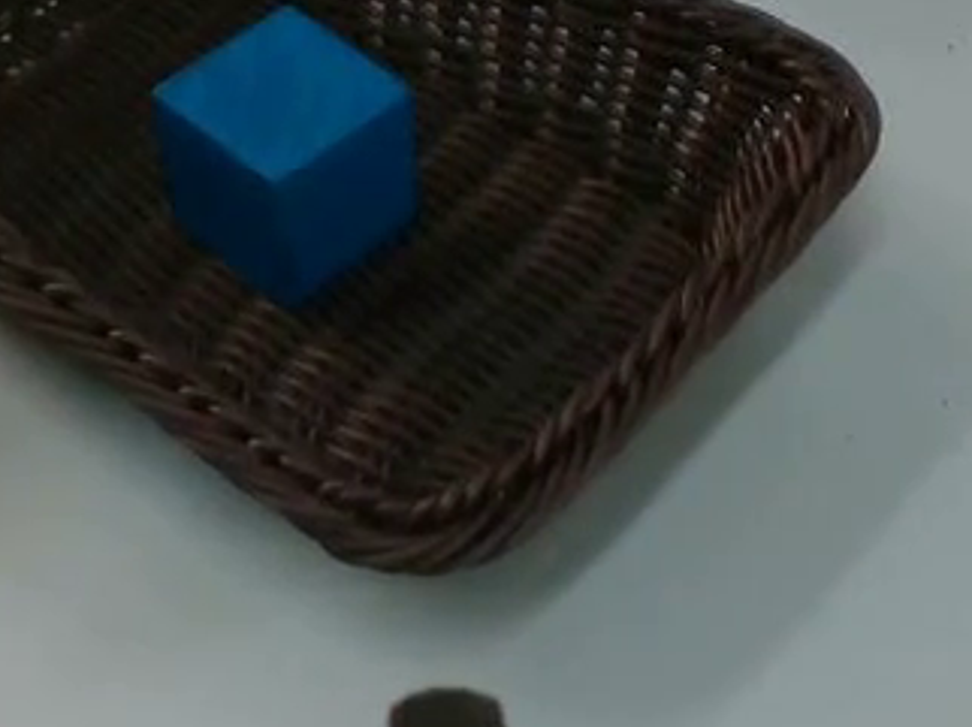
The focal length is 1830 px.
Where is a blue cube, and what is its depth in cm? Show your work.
Location: (285, 128)
Opposite edges: (214, 48), (366, 255)
Apparent size = sqrt((366 - 214)^2 + (255 - 48)^2) = 257 px
Actual size ≈ 6.9 cm
Distance = focal length * actual size / apparent size = 1830 * 6.9 / 257 = 49.1 cm
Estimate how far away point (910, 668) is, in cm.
42.8
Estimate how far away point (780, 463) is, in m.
0.468
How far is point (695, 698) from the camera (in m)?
0.425
